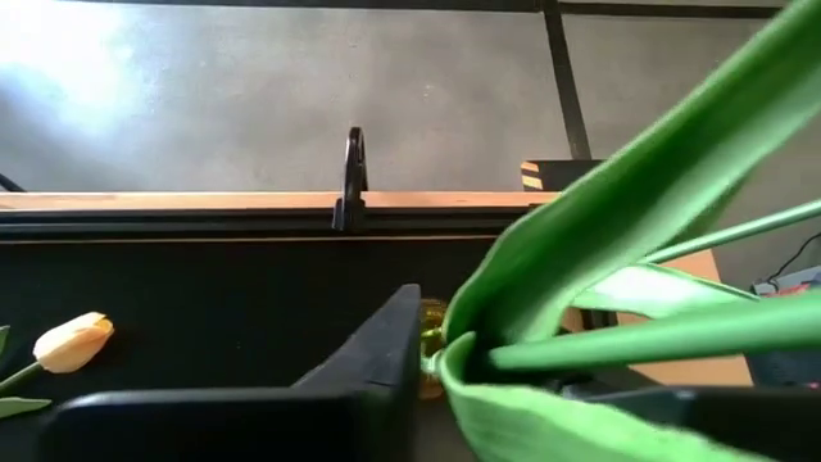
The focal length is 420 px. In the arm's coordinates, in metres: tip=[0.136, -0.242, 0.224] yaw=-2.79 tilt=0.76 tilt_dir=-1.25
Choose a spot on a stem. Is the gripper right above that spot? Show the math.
Stem: pixel (32, 367)
Where the gripper would land: (458, 302)
Offset right in the image ≈ -0.285 m
Offset up in the image ≈ 0.000 m
Image right, in the arm's axes = (cos(yaw), sin(yaw)) = (cos(-2.79), sin(-2.79)) = (-0.939, -0.344)
Image up, in the arm's axes = (-sin(yaw), cos(yaw)) = (0.344, -0.939)
Move = offset right × image right + offset up × image up = -0.285 × (-0.939, -0.344) + 0.000 × (0.344, -0.939) = (0.268, 0.098) m
Target = tip + move = (0.136, -0.242) + (0.268, 0.098) = (0.404, -0.144) m
Length of the move = √(0.268² + 0.098²) = 0.285 m
Lined up (within 0.02 m)? 0.285 ≥ 0.02, so no
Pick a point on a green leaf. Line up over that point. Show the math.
Green leaf: pixel (16, 406)
Where the gripper would land: (458, 302)
Offset right in the image ≈ -0.282 m
Offset up in the image ≈ -0.025 m
Image right, in the arm's axes = (cos(yaw), sin(yaw)) = (cos(-2.79), sin(-2.79)) = (-0.939, -0.344)
Image up, in the arm's axes = (-sin(yaw), cos(yaw)) = (0.344, -0.939)
Move = offset right × image right + offset up × image up = -0.282 × (-0.939, -0.344) + (-0.025) × (0.344, -0.939) = (0.256, 0.120) m
Target = tip + move = (0.136, -0.242) + (0.256, 0.120) = (0.392, -0.122) m
Length of the move = √(0.256² + 0.120²) = 0.283 m
Already lined up (within 0.02 m)? 0.283 ≥ 0.02, so no
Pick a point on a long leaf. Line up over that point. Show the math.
Long leaf: pixel (625, 209)
Where the gripper would land: (458, 302)
Offset right in the image ≈ 0.025 m
Offset up in the image ≈ 0.008 m
Image right, in the arm's axes = (cos(yaw), sin(yaw)) = (cos(-2.79), sin(-2.79)) = (-0.939, -0.344)
Image up, in the arm's axes = (-sin(yaw), cos(yaw)) = (0.344, -0.939)
Move = offset right × image right + offset up × image up = 0.025 × (-0.939, -0.344) + 0.008 × (0.344, -0.939) = (-0.021, -0.016) m
Target = tip + move = (0.136, -0.242) + (-0.021, -0.016) = (0.115, -0.258) m
Length of the move = √((-0.021)² + (-0.016)²) = 0.026 m
Already lined up (within 0.02 m)? 0.026 ≥ 0.02, so no
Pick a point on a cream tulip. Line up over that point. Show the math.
Cream tulip: pixel (67, 347)
Where the gripper would land: (458, 302)
Offset right in the image ≈ -0.252 m
Offset up in the image ≈ 0.013 m (measured parallel to the ground, though from here the point appears below the landing spot)
Image right, in the arm's axes = (cos(yaw), sin(yaw)) = (cos(-2.79), sin(-2.79)) = (-0.939, -0.344)
Image up, in the arm's axes = (-sin(yaw), cos(yaw)) = (0.344, -0.939)
Move = offset right × image right + offset up × image up = -0.252 × (-0.939, -0.344) + 0.013 × (0.344, -0.939) = (0.241, 0.074) m
Target = tip + move = (0.136, -0.242) + (0.241, 0.074) = (0.377, -0.168) m
Length of the move = √(0.241² + 0.074²) = 0.252 m
Already lined up (within 0.02 m)? 0.252 ≥ 0.02, so no
